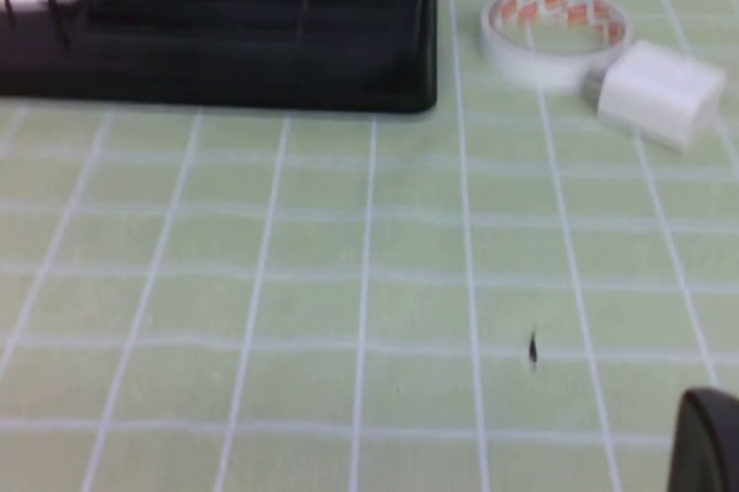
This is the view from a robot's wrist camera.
**Question:** How broad is the white cube?
A. 3.1 centimeters B. 1.4 centimeters C. 13.6 centimeters D. 6.4 centimeters
**Answer:** D. 6.4 centimeters

**Question:** I want to know how far the white cube is from the camera.
A. 44.9 centimeters B. 71.1 centimeters
**Answer:** A. 44.9 centimeters

